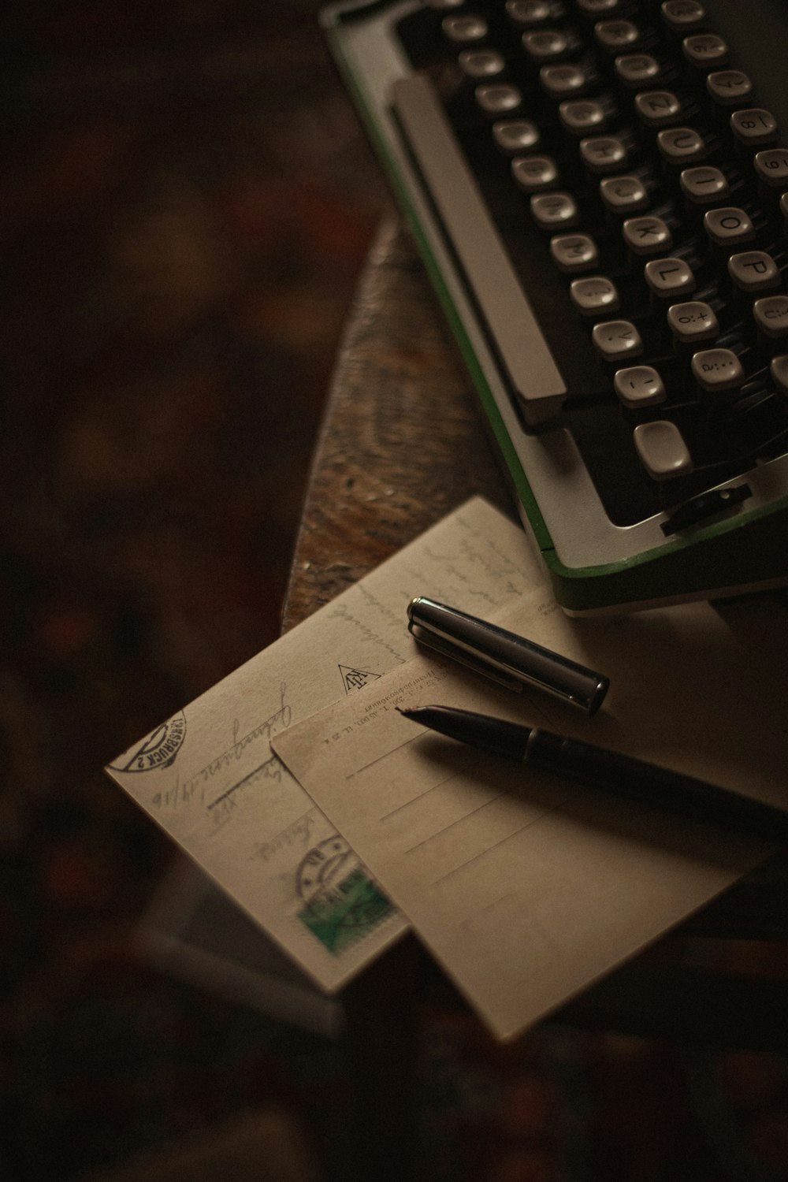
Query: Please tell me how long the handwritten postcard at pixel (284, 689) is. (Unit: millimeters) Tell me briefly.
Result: Physically, the handwritten postcard at pixel (284, 689) is about 143 millimeters in length.
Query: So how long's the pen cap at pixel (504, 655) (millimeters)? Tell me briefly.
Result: The longest visible dimension of the pen cap at pixel (504, 655) is 65 millimeters.
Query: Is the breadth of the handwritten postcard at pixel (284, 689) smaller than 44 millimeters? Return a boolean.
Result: False
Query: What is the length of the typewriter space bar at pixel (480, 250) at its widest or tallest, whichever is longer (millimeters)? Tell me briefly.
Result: The length of the typewriter space bar at pixel (480, 250) is about 127 millimeters.
